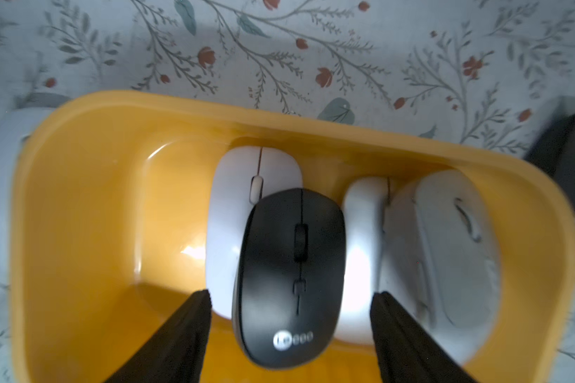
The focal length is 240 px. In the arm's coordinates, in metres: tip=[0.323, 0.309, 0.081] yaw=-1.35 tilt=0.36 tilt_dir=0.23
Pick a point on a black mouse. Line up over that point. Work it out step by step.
Black mouse: at (292, 272)
Spot straight below the gripper: (295, 277)
Error right in the picture ≈ -0.002 m
Error up in the picture ≈ 0.002 m
Picture right, in the arm's axes = (cos(yaw), sin(yaw)) = (cos(-1.35), sin(-1.35)) = (0.219, -0.976)
Picture up, in the arm's axes = (-sin(yaw), cos(yaw)) = (0.976, 0.219)
Move = error right · picture right + error up · picture up = -0.002 · (0.219, -0.976) + 0.002 · (0.976, 0.219) = (0.002, 0.002) m
New position = tip + move = (0.323, 0.309) + (0.002, 0.002) = (0.325, 0.311) m
Length of the move = √(0.002² + 0.002²) = 0.003 m
Lined up before moving (within 0.02 m)? 0.003 < 0.02, so yes
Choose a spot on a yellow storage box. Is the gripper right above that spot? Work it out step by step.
Yellow storage box: at (76, 181)
Spot straight below the gripper: (295, 277)
Error right in the picture ≈ -0.108 m
Error up in the picture ≈ 0.042 m
Picture right, in the arm's axes = (cos(yaw), sin(yaw)) = (cos(-1.35), sin(-1.35)) = (0.219, -0.976)
Picture up, in the arm's axes = (-sin(yaw), cos(yaw)) = (0.976, 0.219)
Move = error right · picture right + error up · picture up = -0.108 · (0.219, -0.976) + 0.042 · (0.976, 0.219) = (0.017, 0.115) m
New position = tip + move = (0.323, 0.309) + (0.017, 0.115) = (0.340, 0.424) m
Length of the move = √(0.017² + 0.115²) = 0.116 m
Lined up (within 0.02 m)? 0.116 ≥ 0.02, so no
